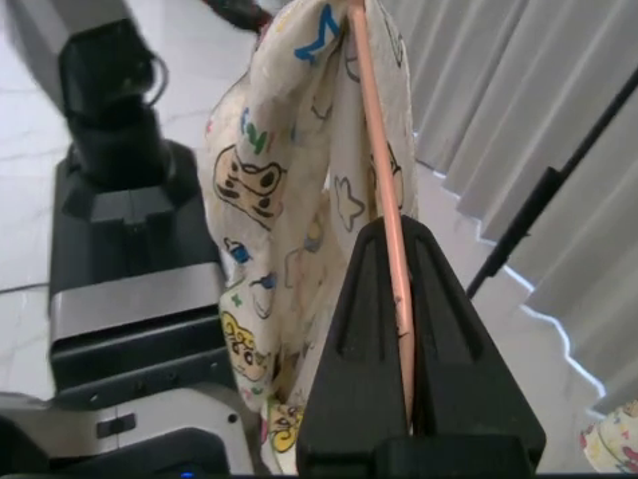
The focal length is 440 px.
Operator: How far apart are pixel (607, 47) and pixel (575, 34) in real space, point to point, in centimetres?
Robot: Looks like 13.2 cm.
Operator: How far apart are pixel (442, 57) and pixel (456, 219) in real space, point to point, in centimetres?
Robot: Looks like 80.4 cm.
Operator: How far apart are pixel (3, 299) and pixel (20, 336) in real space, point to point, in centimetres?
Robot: Looks like 13.6 cm.
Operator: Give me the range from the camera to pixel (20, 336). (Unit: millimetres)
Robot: Roughly 1142 mm from the viewpoint.
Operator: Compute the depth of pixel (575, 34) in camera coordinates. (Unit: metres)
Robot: Close to 1.350 m.
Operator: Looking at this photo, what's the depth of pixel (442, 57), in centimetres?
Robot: Pixel (442, 57) sits about 204.5 cm away.
